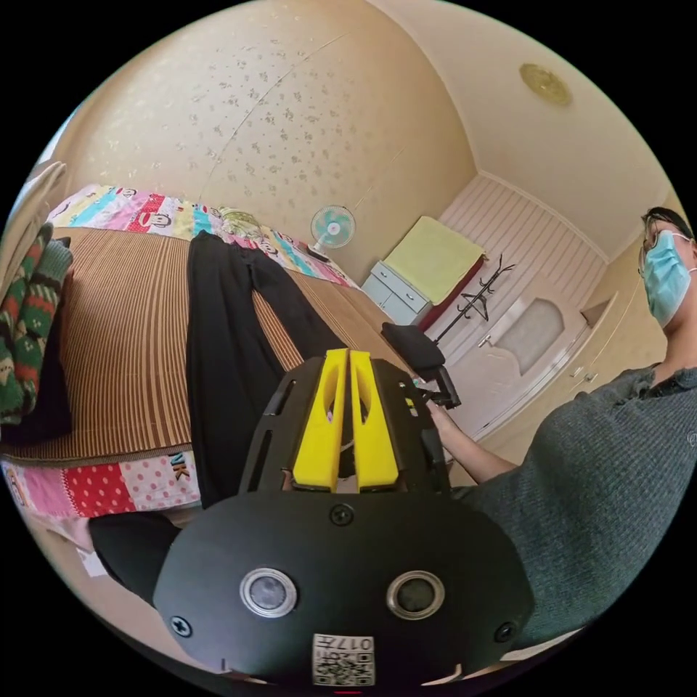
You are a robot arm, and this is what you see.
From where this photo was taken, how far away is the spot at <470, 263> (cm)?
Around 200.5 cm.

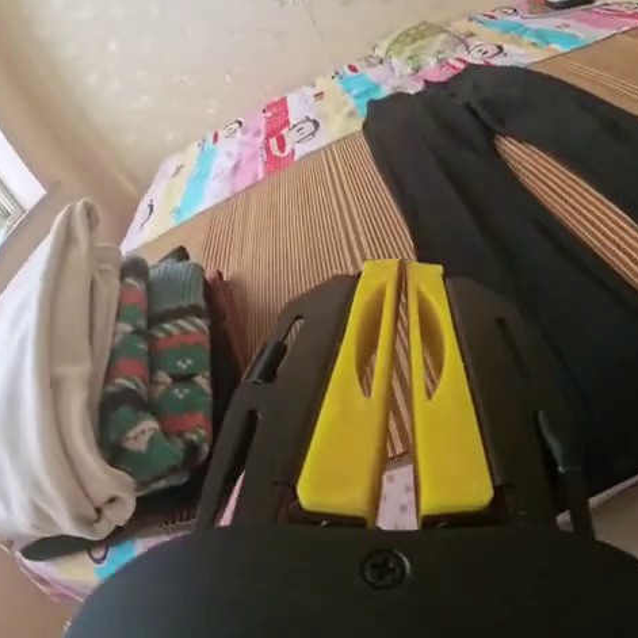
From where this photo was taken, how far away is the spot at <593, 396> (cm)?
Around 30.8 cm.

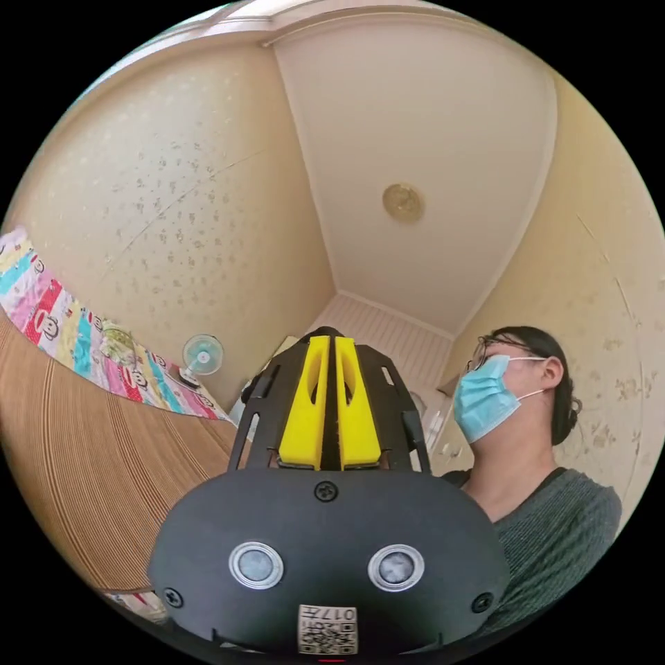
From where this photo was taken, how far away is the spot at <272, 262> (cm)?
Around 217.2 cm.

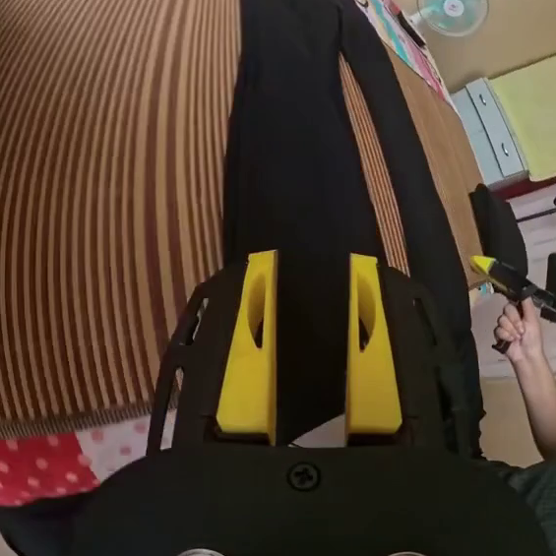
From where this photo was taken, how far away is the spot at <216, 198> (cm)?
Around 22.6 cm.

